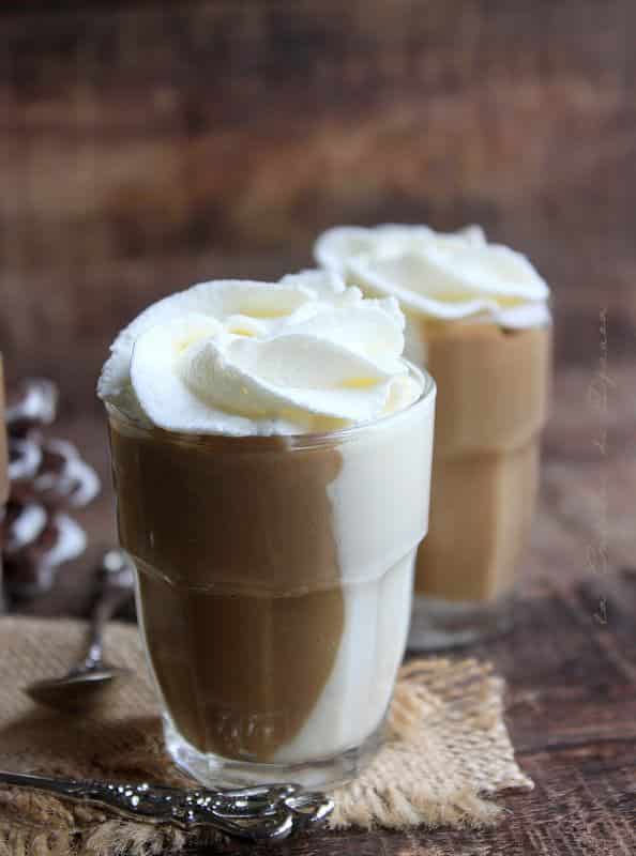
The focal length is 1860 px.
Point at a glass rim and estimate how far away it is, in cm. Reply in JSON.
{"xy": [287, 439], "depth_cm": 40.9}
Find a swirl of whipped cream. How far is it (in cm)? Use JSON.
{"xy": [261, 357], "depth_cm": 41.6}
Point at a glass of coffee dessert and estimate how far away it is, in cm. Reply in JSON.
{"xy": [270, 520], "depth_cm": 41.5}
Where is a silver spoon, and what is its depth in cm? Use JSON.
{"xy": [93, 659], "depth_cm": 50.5}
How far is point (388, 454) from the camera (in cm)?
42.2
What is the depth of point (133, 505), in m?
0.433
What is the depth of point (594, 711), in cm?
48.9
